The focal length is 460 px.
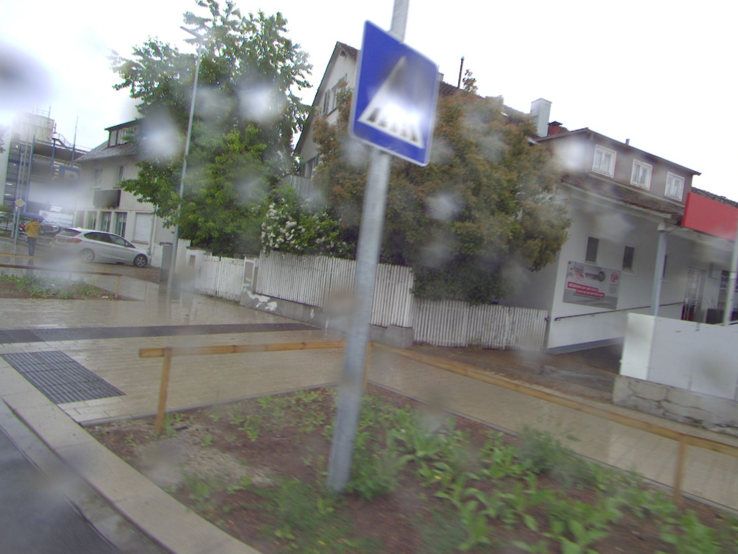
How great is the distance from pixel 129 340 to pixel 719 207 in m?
10.6

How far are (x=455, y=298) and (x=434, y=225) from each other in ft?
7.34

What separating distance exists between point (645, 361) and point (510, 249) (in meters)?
3.39

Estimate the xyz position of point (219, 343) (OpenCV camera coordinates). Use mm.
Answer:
(-2480, 1073, 7752)

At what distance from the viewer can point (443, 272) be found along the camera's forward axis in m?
9.24

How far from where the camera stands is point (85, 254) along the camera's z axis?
2238 cm

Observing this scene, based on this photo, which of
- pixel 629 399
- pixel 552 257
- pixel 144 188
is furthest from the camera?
pixel 144 188

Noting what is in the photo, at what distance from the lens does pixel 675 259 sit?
12.7 meters

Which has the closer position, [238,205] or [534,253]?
[534,253]

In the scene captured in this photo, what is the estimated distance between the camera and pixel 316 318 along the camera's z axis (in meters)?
11.1

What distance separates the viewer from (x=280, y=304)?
1202 cm

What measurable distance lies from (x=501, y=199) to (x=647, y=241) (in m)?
6.37

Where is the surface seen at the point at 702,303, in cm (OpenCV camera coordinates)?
(1178, 89, 1527)

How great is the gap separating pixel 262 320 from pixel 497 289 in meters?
5.72

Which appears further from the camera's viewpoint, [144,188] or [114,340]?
[144,188]

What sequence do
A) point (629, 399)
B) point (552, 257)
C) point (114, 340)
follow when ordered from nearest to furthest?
point (629, 399) < point (114, 340) < point (552, 257)

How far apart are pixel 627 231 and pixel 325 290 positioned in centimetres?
819

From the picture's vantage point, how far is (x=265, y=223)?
38.1 ft

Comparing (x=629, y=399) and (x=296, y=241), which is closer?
(x=629, y=399)

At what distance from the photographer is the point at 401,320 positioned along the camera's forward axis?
935 cm

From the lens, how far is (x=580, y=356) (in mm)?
10649

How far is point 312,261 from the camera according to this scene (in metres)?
11.4

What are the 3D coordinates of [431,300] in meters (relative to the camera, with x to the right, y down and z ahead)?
(1.37, 0.50, 9.75)
